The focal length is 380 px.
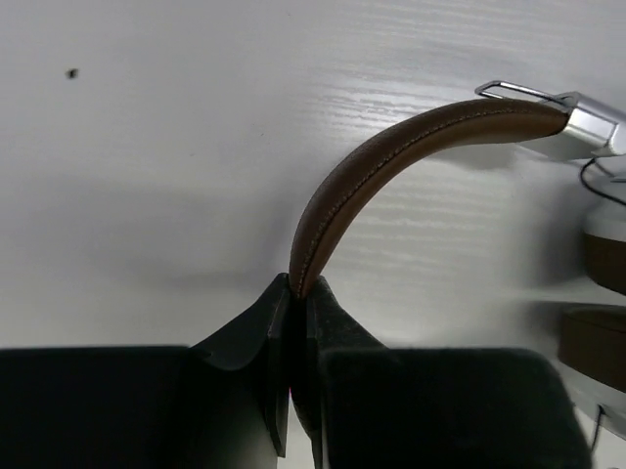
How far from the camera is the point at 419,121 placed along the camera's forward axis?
127mm

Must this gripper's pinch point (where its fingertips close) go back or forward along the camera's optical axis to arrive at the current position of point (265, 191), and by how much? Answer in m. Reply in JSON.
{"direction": "forward", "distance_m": 0.024}

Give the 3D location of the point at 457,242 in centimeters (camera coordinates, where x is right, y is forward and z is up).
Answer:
(6.8, 18.3, -0.1)

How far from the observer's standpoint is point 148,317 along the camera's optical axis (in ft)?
0.591

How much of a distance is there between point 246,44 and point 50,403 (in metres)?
0.164

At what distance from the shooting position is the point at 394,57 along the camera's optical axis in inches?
6.59

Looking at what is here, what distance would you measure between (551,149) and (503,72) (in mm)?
41

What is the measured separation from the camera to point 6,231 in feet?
0.554

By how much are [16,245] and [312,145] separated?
0.462 ft

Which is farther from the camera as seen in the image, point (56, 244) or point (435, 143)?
point (56, 244)

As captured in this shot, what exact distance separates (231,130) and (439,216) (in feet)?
0.339

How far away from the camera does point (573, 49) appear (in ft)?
0.563

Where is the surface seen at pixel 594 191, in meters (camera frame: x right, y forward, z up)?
(0.132, 0.179, 0.023)

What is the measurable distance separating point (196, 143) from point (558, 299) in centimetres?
19.1

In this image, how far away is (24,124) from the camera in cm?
16.2

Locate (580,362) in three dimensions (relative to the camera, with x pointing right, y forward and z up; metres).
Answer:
(0.116, 0.165, -0.053)

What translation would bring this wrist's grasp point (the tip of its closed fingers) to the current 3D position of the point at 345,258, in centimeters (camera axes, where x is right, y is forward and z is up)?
(2.0, 3.2, 0.8)

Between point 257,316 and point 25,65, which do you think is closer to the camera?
point 257,316

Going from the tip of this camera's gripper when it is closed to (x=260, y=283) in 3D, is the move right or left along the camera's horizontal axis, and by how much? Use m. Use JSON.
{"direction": "left", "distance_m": 0.020}

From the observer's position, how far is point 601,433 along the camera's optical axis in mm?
205

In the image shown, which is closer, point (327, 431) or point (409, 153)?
point (327, 431)

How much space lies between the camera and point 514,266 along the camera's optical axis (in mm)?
187

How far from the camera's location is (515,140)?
14.3 centimetres

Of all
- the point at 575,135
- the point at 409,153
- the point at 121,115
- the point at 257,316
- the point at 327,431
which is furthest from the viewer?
the point at 121,115

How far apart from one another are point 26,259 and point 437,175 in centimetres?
19.2

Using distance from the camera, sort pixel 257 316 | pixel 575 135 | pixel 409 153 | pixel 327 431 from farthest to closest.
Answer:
pixel 575 135
pixel 409 153
pixel 257 316
pixel 327 431

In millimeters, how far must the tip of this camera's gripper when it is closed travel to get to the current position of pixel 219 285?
50
